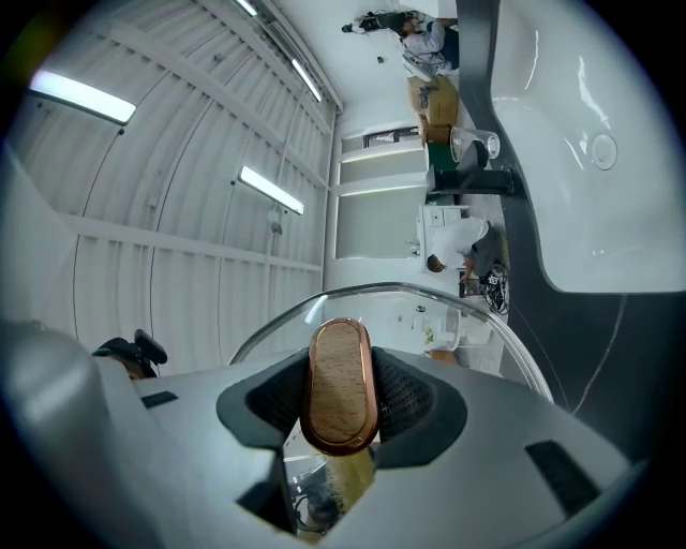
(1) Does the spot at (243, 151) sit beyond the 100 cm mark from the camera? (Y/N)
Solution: Y
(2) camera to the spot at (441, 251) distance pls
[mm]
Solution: 1436 mm
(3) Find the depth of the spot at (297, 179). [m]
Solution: 2.791 m
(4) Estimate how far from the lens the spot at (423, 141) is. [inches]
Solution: 91.4 in
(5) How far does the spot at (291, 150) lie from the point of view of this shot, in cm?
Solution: 227.0 cm
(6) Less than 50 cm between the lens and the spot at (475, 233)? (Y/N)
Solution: N
